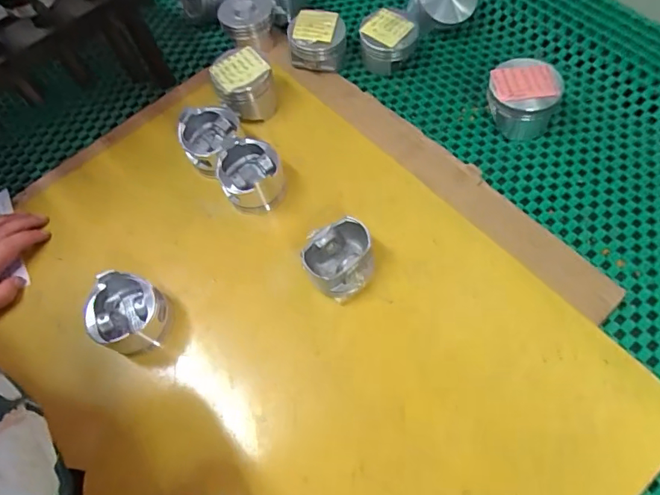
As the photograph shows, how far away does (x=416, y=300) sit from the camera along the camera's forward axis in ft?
1.53

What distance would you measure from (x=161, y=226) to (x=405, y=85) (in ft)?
1.15

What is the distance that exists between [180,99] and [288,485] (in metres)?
0.49

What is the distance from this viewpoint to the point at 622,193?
0.52 metres

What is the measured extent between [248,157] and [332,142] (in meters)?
0.10

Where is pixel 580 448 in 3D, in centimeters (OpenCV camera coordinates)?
(21.5, 17.2, 39.6)

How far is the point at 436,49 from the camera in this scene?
62.5 cm

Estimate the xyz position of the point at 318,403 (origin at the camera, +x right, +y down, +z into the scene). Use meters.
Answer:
(-0.011, 0.151, 0.454)

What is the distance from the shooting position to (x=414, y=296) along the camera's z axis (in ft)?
1.54

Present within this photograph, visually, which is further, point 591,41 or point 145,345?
point 591,41

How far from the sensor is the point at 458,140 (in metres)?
0.57

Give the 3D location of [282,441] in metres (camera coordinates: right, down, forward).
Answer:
(-0.044, 0.182, 0.440)

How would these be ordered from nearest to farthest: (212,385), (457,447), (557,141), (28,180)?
(457,447) < (212,385) < (557,141) < (28,180)

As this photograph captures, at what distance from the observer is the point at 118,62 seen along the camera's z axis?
637 millimetres

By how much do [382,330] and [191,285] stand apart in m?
0.21

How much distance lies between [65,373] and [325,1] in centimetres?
60.2

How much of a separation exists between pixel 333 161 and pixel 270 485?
34.0 centimetres

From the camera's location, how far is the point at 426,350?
450mm

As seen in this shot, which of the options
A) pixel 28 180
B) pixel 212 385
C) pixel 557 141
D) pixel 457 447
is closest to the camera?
pixel 457 447

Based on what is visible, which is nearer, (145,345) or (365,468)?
(365,468)

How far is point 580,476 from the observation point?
1.275 feet

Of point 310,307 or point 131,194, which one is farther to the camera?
point 131,194

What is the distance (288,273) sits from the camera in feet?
1.67
